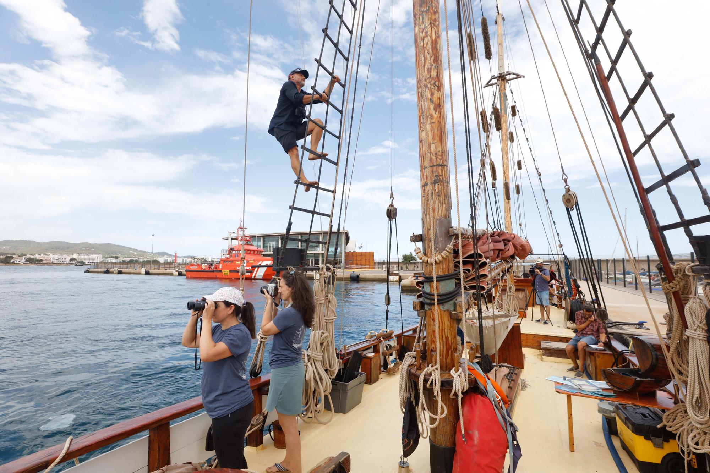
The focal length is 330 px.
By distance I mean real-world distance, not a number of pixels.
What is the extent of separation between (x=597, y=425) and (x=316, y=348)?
105 inches

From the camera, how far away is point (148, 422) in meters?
1.83

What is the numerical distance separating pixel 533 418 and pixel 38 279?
60461 millimetres

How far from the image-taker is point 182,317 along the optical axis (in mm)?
14750

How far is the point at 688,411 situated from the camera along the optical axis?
5.18 feet

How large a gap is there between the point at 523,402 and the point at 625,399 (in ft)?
4.84

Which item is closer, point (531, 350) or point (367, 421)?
point (367, 421)

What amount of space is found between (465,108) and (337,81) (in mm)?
1957

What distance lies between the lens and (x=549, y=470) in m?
2.35

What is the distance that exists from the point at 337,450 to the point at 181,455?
113 centimetres

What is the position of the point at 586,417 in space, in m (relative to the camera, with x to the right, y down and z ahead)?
(2.24, 1.75, 3.14)

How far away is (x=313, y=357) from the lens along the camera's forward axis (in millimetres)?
2941

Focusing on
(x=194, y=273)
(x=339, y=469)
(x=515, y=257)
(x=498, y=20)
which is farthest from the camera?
(x=194, y=273)

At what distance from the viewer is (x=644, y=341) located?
80.4 inches

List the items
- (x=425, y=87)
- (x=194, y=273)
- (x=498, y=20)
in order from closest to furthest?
(x=425, y=87) → (x=498, y=20) → (x=194, y=273)

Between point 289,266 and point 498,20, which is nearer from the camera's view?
point 289,266

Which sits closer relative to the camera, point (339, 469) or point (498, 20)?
point (339, 469)

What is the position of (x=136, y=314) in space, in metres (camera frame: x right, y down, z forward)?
(-10.44, 3.73, 15.55)

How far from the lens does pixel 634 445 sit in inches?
84.4

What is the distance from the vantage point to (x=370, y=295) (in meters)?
24.1

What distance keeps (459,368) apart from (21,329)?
1739 centimetres

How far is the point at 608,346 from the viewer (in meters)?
3.98

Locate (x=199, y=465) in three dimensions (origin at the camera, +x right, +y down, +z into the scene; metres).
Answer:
(-0.83, 1.22, 1.73)
